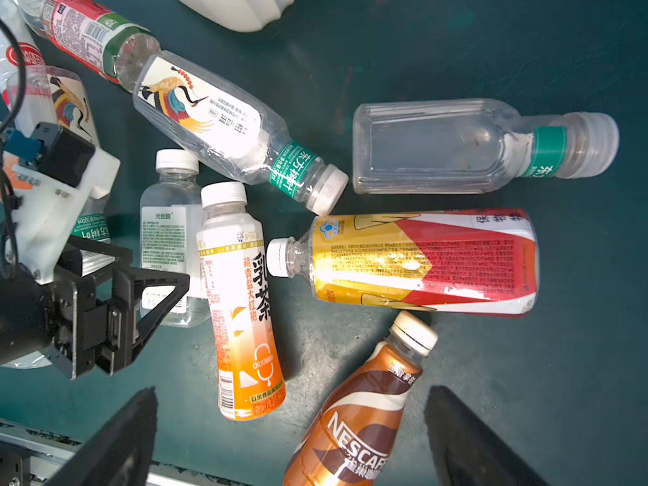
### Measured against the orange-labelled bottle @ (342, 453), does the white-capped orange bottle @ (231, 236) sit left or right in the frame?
Left

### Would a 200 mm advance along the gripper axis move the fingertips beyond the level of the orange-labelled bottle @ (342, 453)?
Yes

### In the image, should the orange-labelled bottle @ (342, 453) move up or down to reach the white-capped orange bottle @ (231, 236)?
Up

